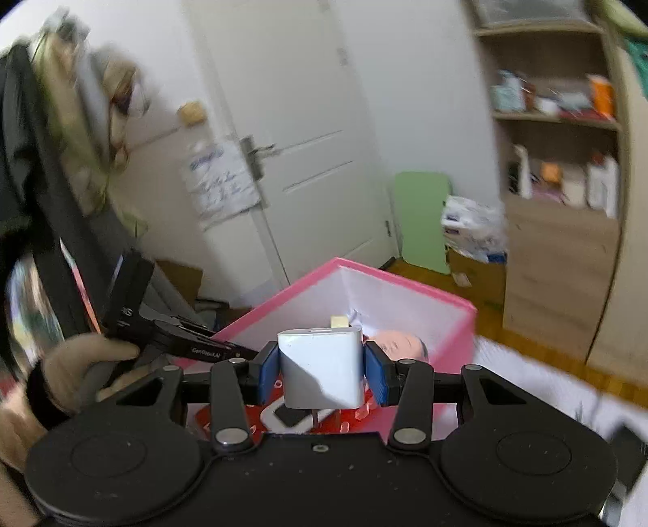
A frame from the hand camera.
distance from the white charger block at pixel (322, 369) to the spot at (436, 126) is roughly 152 centimetres
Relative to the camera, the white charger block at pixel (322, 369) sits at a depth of 12 centimetres.
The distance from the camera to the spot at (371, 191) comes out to 169 centimetres.
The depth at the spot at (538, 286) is 94 centimetres.
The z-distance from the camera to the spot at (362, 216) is 170 centimetres.
